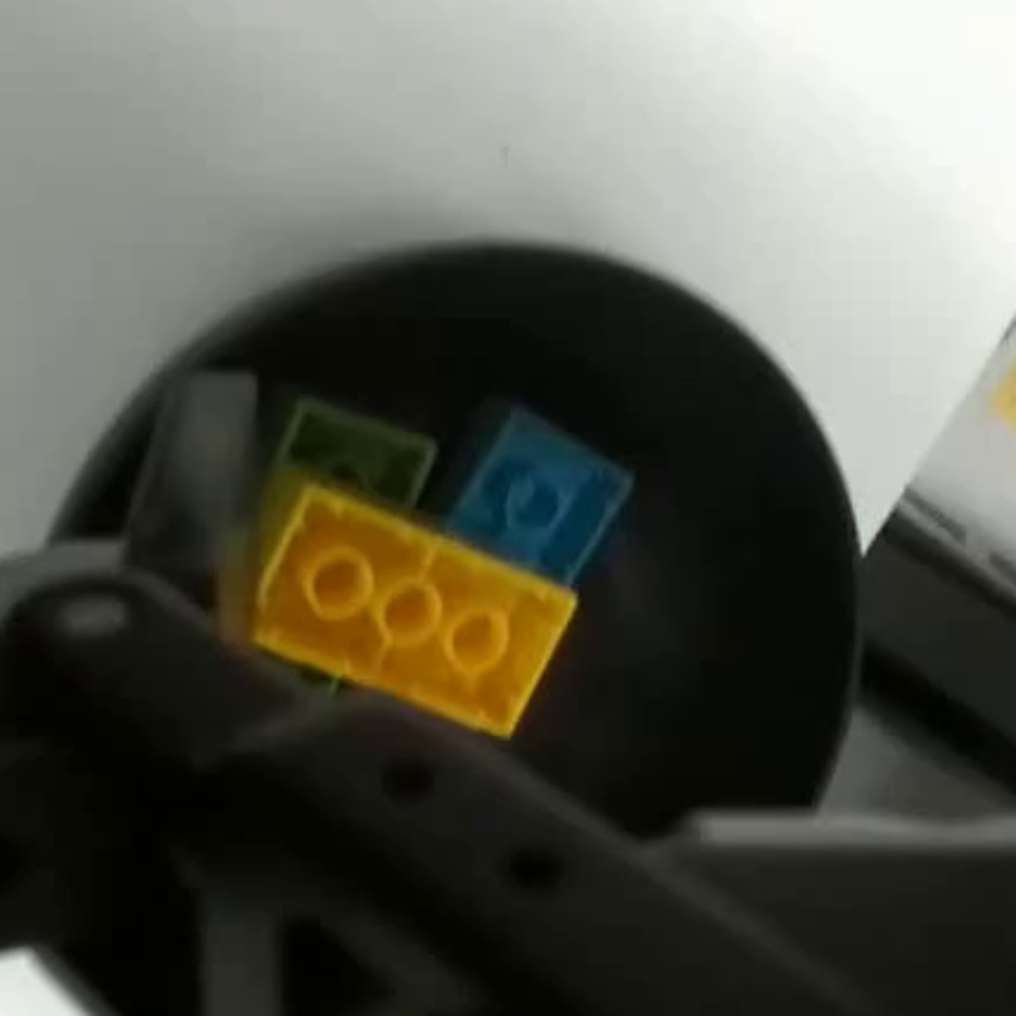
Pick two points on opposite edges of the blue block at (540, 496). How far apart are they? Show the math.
True span ≈ 3.7 cm
Edges: (462, 458), (611, 532)
Span in the image = √((611 - 462)² + (532 - 458)²) = 166 px
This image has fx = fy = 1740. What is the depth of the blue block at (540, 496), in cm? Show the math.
Distance from the camera = focal length · true span / span in the image = 1740 · 3.7 / 166 = 38.8 cm
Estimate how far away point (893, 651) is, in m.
1.106
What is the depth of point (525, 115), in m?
0.372
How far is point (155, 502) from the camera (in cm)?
13.2
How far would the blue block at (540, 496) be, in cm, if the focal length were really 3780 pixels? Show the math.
Distance from the camera = focal length · true span / span in the image = 3780 · 3.7 / 166 = 84.3 cm
